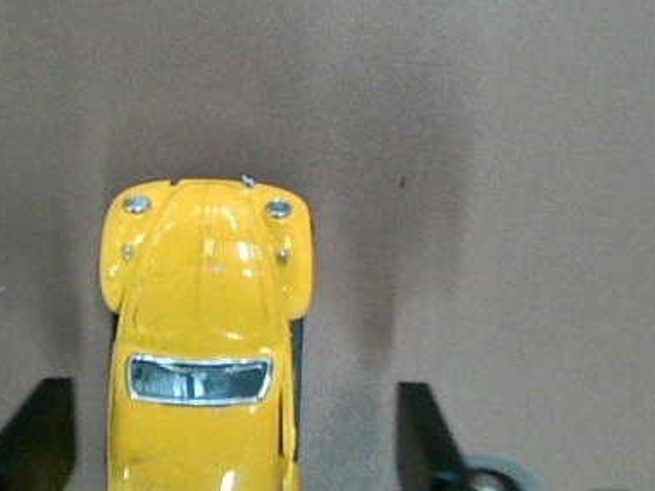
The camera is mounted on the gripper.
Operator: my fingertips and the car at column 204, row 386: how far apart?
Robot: It measures 3.4 centimetres.
